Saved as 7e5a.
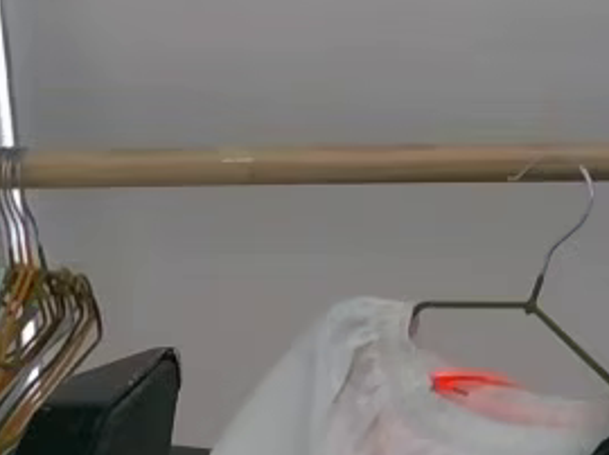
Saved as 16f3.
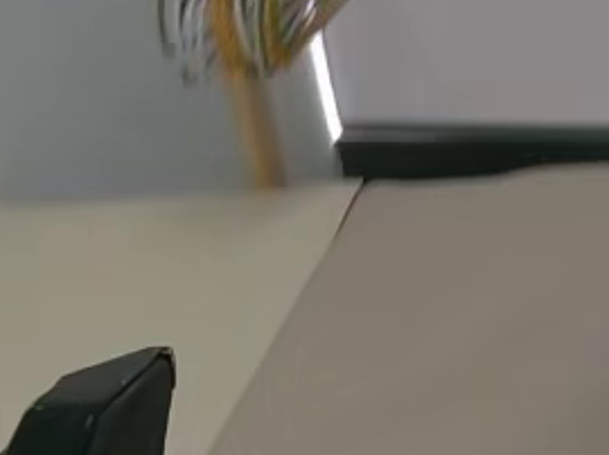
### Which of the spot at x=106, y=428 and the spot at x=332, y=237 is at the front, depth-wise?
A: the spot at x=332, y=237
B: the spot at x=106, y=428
B: the spot at x=106, y=428

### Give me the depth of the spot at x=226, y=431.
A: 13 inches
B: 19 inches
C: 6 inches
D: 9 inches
B: 19 inches

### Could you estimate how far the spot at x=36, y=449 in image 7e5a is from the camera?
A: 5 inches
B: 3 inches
B: 3 inches

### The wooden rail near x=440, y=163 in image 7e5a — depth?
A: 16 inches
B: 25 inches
B: 25 inches

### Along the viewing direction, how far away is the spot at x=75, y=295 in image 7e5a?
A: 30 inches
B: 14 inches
A: 30 inches

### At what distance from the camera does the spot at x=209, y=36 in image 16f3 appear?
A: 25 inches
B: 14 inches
A: 25 inches

